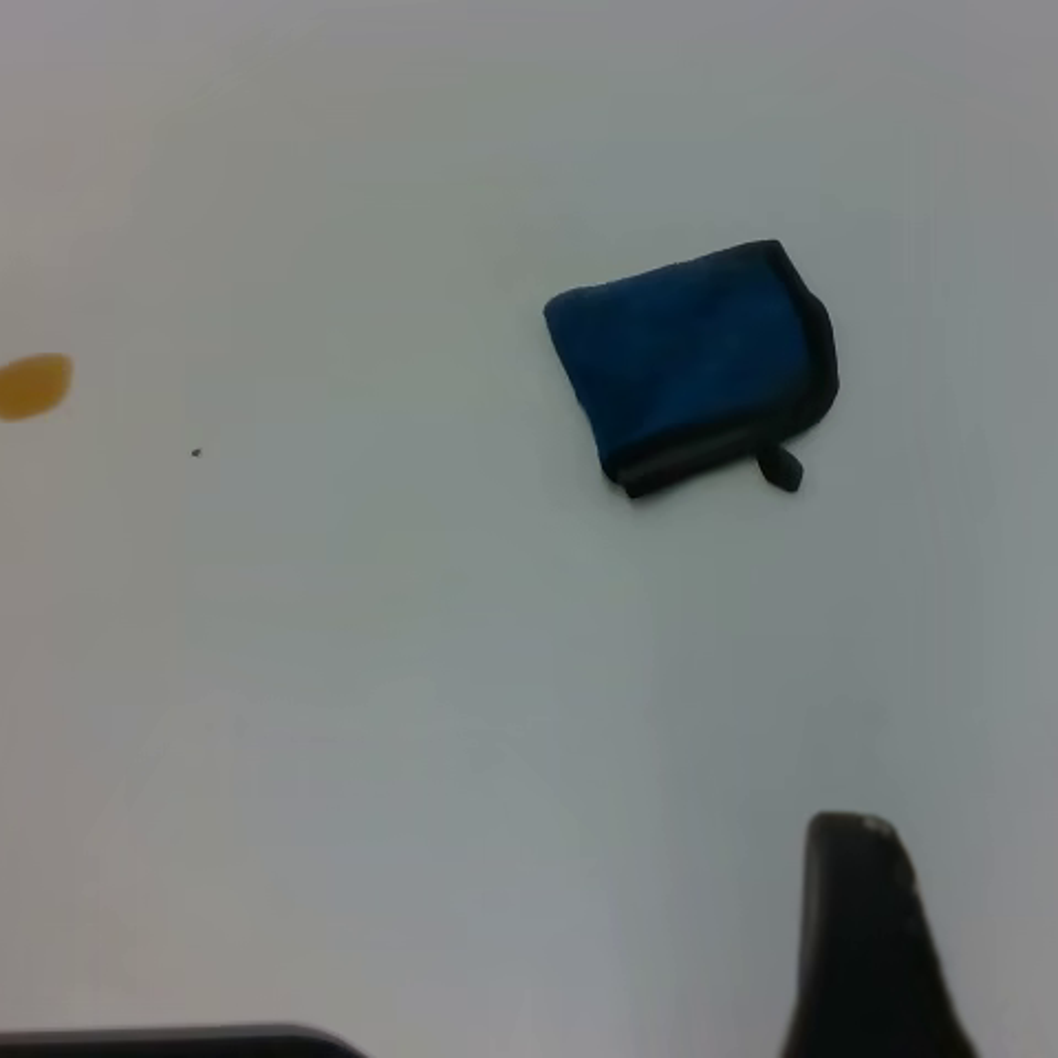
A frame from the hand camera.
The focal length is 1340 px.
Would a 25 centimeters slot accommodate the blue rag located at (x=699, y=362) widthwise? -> yep
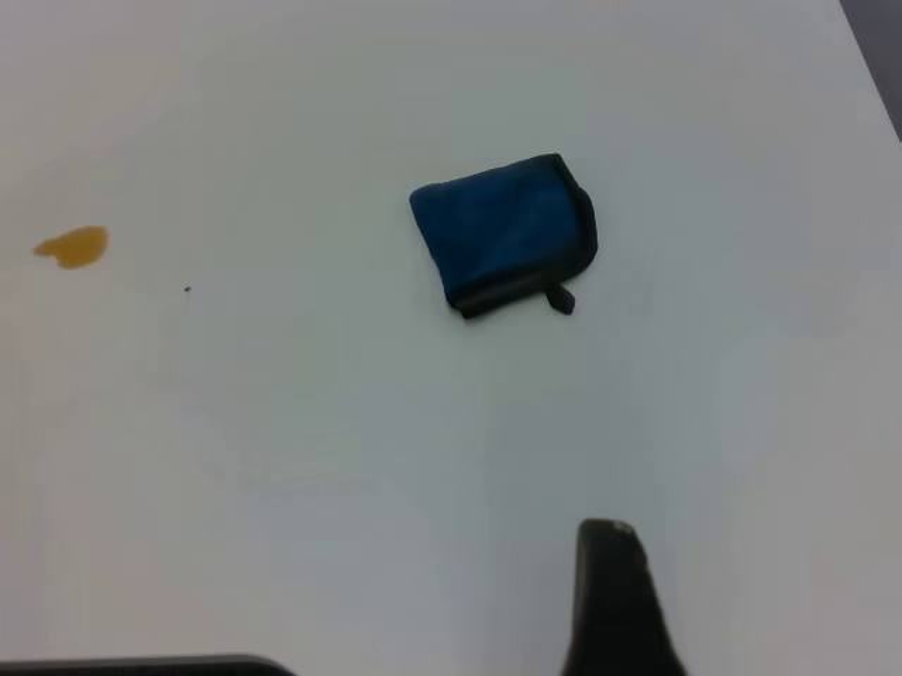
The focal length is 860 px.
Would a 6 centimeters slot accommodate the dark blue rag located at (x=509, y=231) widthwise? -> nope
